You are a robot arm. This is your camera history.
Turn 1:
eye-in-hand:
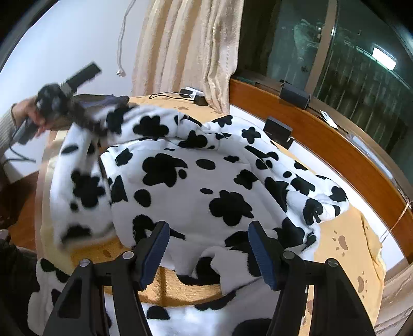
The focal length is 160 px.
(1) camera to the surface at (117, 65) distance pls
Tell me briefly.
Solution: 85.7 centimeters, roughly.
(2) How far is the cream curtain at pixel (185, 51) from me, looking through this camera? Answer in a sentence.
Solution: It's about 67.2 centimeters away.
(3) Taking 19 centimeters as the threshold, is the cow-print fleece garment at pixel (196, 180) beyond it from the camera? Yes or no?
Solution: yes
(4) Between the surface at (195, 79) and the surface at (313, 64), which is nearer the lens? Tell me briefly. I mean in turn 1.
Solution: The surface at (313, 64), by the look of it.
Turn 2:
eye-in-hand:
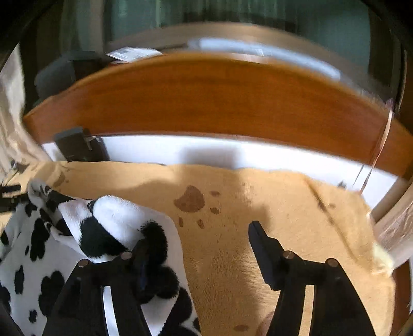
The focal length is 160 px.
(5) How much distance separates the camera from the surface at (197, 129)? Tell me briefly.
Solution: 20.9 centimeters or so.
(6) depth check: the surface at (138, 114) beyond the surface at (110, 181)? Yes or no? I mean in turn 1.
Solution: yes
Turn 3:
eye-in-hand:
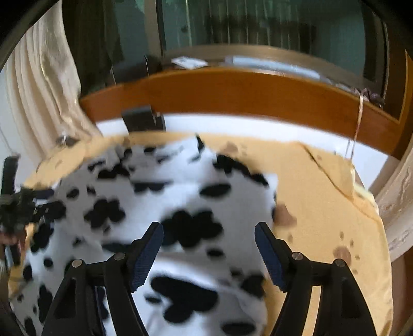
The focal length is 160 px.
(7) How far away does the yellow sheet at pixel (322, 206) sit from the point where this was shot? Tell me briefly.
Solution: Maybe 21.0 centimeters.
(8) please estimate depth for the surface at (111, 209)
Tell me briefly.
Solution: Maybe 21.1 centimeters.
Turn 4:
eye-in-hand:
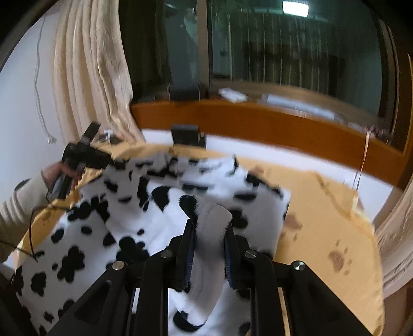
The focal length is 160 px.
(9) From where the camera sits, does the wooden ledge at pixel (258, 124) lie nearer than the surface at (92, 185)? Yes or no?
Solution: no
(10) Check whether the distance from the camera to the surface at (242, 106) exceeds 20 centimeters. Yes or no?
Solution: yes
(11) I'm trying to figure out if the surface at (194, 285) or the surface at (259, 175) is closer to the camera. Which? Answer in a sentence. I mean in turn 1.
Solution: The surface at (194, 285) is in front.
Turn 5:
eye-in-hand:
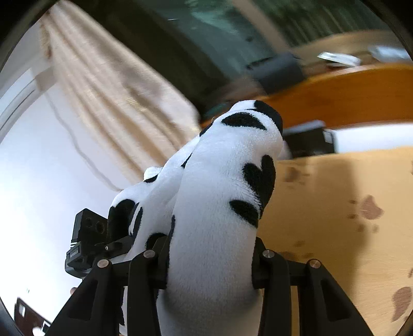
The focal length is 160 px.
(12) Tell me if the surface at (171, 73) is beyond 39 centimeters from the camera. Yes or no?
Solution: yes
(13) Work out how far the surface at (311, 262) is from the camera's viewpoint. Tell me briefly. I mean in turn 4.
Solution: Somewhere near 19.1 centimeters.
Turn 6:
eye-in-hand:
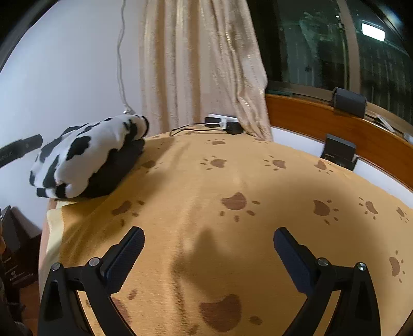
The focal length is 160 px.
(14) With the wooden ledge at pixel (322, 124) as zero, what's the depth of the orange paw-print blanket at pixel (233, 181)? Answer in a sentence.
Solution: That's about -5.4 centimeters.
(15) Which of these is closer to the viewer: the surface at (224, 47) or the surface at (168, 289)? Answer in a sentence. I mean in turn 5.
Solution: The surface at (168, 289) is closest.
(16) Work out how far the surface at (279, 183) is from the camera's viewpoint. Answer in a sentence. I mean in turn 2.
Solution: It's roughly 22.0 centimeters from the lens.
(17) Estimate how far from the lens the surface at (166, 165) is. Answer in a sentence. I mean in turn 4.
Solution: The depth is 42.5 centimeters.
